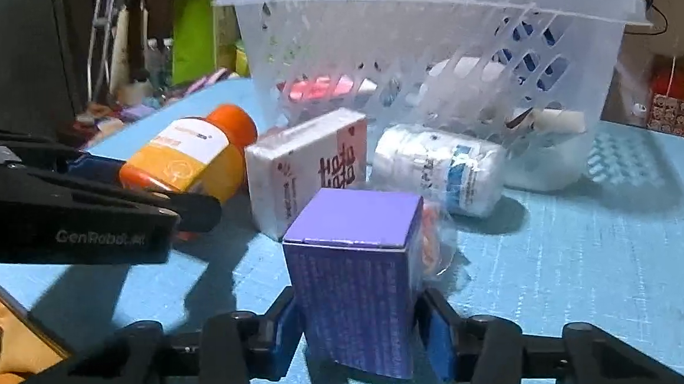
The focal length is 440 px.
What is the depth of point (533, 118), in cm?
24.3
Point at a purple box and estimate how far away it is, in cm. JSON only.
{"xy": [358, 271], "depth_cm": 11.9}
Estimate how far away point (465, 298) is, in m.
0.190
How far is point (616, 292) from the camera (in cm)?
18.6
